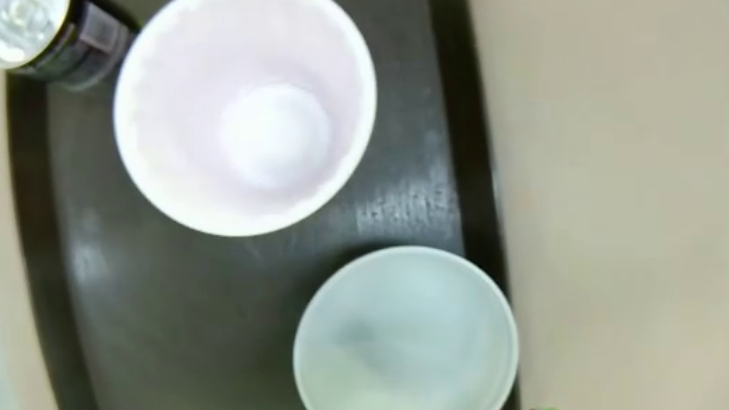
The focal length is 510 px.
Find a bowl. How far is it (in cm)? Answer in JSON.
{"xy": [407, 353], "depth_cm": 30.1}
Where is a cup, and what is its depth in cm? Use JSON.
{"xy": [245, 102], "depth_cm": 27.5}
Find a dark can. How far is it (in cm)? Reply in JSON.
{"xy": [46, 17], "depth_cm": 15.4}
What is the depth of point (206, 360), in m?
0.298
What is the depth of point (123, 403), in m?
0.294
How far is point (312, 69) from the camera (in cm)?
24.3
